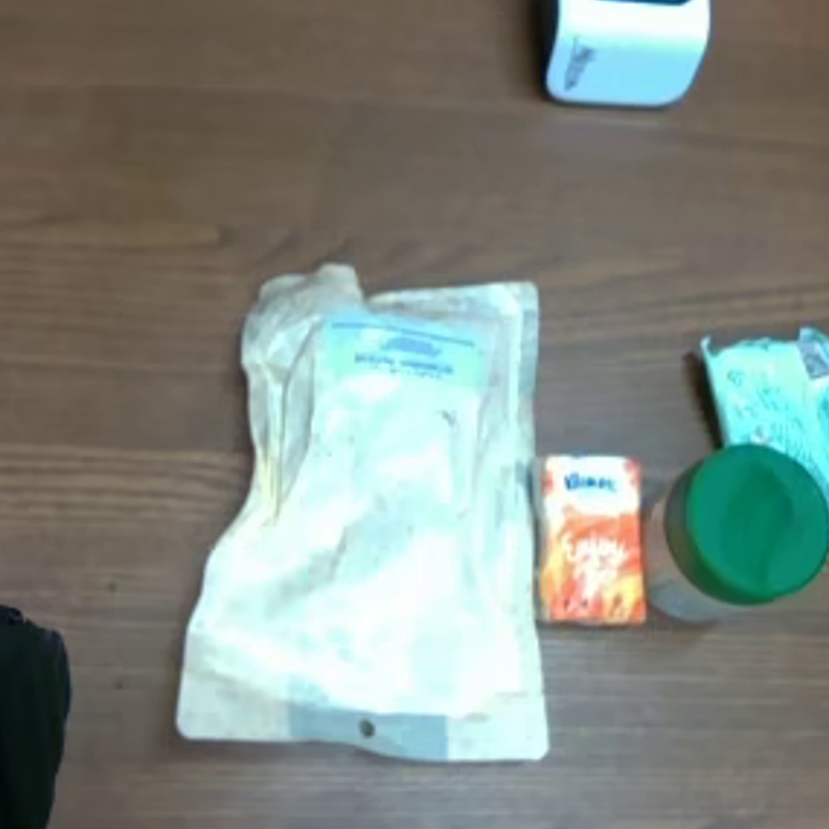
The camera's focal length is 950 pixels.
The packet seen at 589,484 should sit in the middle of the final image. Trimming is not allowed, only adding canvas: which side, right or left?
Right.
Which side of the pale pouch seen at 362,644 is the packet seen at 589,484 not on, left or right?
Left.
